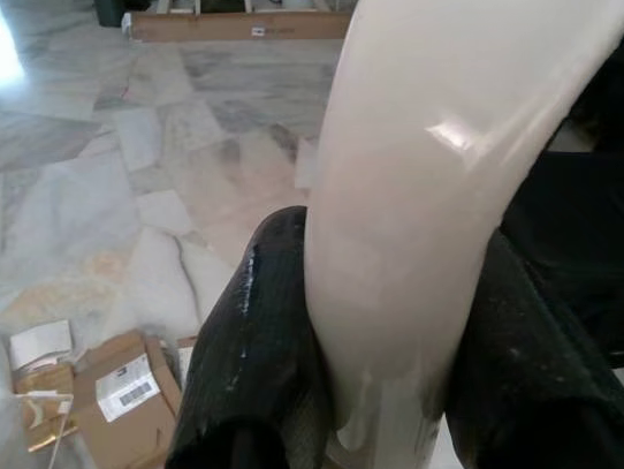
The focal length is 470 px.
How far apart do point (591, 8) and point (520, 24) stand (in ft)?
0.036

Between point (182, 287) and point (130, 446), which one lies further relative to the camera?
point (182, 287)

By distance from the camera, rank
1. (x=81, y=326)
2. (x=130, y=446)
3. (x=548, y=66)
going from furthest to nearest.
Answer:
(x=81, y=326) > (x=130, y=446) > (x=548, y=66)

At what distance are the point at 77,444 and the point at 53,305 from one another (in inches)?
12.13

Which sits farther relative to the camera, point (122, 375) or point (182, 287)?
point (182, 287)

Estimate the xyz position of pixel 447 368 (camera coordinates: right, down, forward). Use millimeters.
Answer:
(18, 18, 63)

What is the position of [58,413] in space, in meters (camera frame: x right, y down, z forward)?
(-0.419, 0.294, 0.770)

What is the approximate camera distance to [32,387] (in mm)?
798

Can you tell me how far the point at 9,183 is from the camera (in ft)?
3.999

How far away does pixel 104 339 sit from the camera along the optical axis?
2.947 ft

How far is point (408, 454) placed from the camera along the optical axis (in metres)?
0.075

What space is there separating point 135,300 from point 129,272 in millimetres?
81

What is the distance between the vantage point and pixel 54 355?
33.67 inches

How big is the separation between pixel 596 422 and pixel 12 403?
3.124 feet

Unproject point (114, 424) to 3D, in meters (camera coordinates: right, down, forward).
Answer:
(-0.313, 0.301, 0.739)

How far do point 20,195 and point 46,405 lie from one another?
0.637 meters

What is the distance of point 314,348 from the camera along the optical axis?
62 millimetres

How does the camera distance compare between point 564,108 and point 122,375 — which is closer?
point 564,108

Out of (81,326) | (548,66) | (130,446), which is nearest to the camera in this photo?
(548,66)

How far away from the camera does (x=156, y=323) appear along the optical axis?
0.926 m

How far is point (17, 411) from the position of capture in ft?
2.587

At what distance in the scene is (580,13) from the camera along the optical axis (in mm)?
78

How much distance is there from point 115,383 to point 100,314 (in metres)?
0.208
